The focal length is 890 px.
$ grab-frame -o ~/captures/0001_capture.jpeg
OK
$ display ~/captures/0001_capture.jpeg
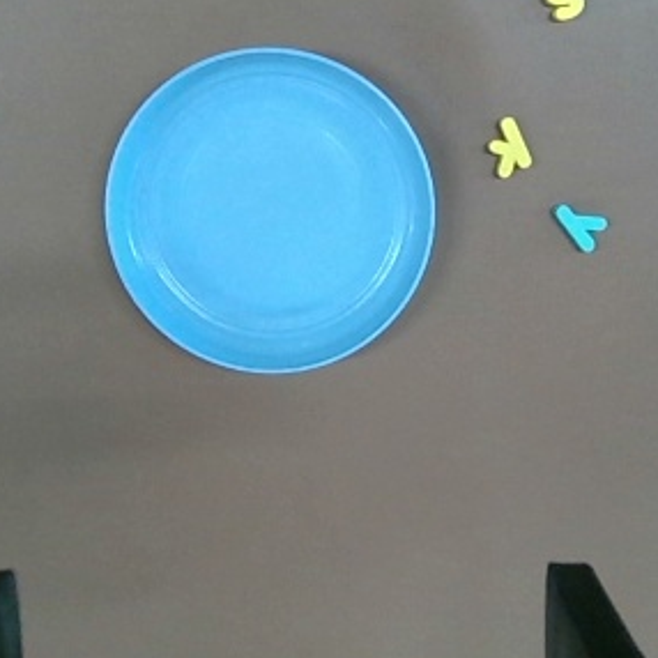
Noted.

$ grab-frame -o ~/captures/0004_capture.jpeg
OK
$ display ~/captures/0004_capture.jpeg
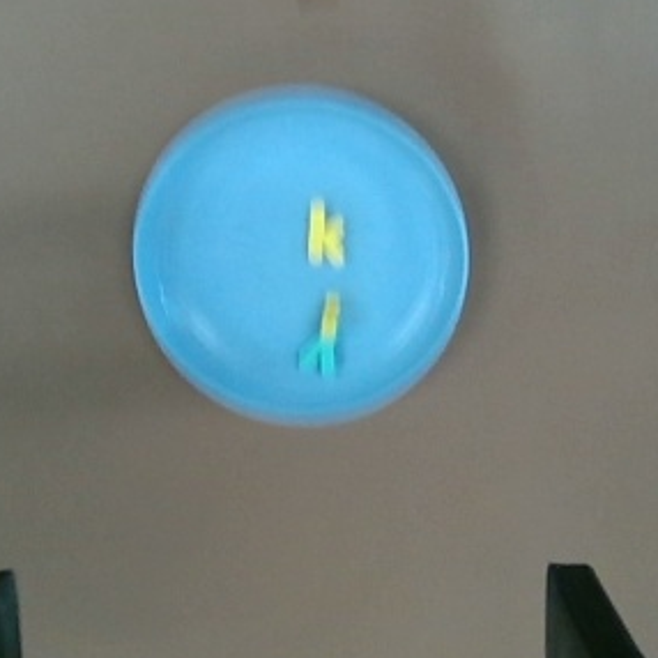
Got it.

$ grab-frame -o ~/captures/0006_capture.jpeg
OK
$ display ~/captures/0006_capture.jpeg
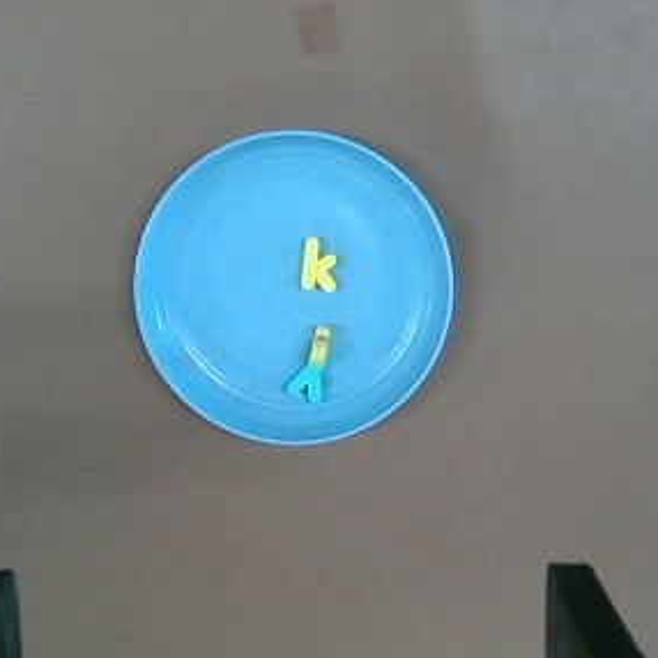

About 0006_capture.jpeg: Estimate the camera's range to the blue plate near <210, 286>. about 57 centimetres
